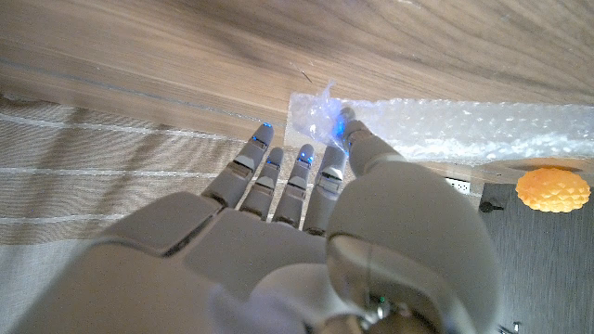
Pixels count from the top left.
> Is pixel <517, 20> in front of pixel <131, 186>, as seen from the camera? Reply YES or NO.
YES.
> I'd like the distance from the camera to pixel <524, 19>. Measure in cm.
11.2 cm.
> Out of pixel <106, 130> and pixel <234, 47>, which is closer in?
Pixel <234, 47>.
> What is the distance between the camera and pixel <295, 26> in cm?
14.1 cm.
